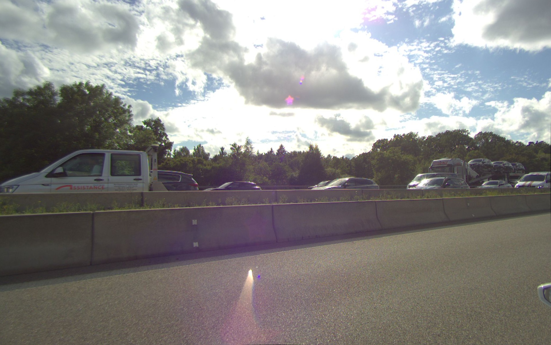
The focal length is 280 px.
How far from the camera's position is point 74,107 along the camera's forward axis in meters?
27.3

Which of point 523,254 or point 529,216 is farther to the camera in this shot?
point 529,216

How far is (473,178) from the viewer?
102ft

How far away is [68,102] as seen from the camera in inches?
1184

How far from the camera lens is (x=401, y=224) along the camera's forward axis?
8.65 m

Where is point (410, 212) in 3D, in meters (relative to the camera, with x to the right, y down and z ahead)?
(4.30, 1.16, 9.17)

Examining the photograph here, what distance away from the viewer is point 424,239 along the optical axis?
6.72 meters

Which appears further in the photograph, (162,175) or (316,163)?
(316,163)

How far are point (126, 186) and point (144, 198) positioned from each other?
4.45 feet

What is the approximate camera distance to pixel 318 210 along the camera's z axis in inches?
287

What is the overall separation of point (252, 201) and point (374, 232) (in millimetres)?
3290

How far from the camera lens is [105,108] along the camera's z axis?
29586mm

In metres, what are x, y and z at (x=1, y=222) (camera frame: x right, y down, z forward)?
(-4.13, 0.68, 4.22)

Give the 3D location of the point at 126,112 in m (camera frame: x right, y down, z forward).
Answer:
(-18.51, -7.35, 34.69)

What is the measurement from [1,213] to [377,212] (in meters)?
8.24

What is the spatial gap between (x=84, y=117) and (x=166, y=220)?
28.7 metres

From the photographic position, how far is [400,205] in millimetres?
8950

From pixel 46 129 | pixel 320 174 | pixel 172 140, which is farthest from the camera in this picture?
pixel 172 140

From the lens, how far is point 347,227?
754 centimetres

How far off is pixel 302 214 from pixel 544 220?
376 inches

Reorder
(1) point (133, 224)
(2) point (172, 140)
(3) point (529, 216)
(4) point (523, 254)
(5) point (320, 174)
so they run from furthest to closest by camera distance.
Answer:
(2) point (172, 140) → (5) point (320, 174) → (3) point (529, 216) → (4) point (523, 254) → (1) point (133, 224)

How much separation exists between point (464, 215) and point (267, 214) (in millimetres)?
8295

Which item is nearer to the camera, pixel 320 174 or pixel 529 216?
pixel 529 216
